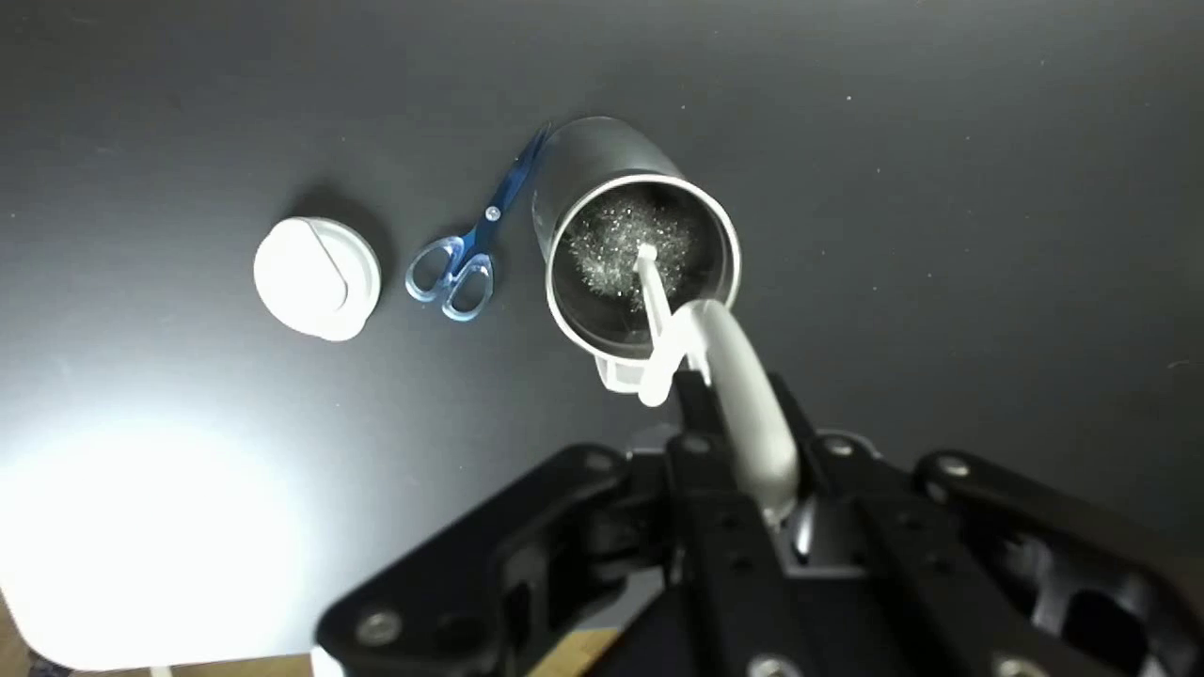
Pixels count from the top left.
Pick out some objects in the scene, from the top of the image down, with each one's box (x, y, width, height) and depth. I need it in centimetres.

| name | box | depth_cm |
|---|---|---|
| blue scissors | [405, 123, 145, 199] | 51.3 |
| white plastic lid | [253, 217, 128, 124] | 49.7 |

